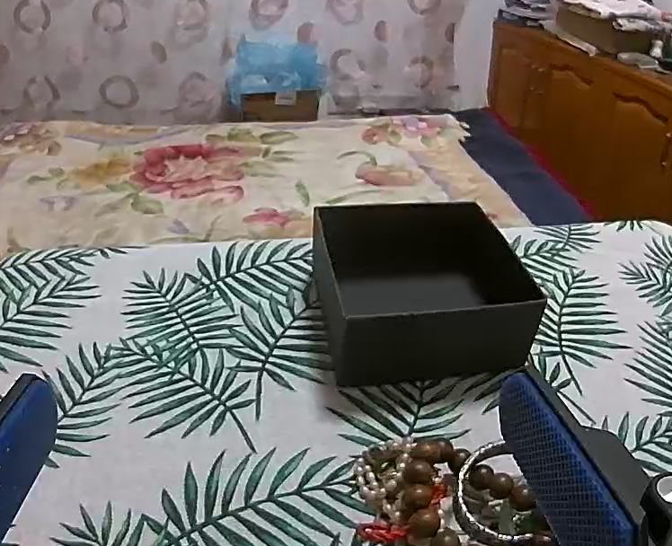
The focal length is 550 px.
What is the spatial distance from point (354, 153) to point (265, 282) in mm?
1003

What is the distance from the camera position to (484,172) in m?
1.327

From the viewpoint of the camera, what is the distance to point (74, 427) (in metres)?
0.284

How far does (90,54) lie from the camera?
186.3cm

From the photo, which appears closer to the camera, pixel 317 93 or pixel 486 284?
pixel 486 284

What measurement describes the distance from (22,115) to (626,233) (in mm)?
2178

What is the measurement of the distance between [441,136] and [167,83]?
3.775 feet

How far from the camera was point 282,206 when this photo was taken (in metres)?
1.125

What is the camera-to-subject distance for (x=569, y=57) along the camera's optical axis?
5.838 feet

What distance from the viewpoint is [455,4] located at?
209.0 cm

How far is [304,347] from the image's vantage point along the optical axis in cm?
35.7

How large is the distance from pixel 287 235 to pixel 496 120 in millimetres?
903

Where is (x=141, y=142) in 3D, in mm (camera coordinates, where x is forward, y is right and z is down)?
(1345, -503, -336)

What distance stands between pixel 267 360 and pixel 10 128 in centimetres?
131.7

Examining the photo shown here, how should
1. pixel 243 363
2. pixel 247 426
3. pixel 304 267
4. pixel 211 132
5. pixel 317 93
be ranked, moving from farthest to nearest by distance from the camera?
pixel 317 93 → pixel 211 132 → pixel 304 267 → pixel 243 363 → pixel 247 426

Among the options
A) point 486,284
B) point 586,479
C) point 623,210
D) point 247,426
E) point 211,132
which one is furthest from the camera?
point 623,210

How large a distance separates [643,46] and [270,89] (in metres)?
1.381

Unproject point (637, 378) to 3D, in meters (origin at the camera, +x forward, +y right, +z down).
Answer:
(0.341, 0.211, 0.077)

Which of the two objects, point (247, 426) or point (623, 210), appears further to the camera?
point (623, 210)

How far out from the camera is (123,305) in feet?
1.240

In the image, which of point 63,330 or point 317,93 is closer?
point 63,330

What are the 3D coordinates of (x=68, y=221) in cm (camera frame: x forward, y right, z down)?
(99.0, -52.1, -9.5)

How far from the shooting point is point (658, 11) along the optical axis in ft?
5.092
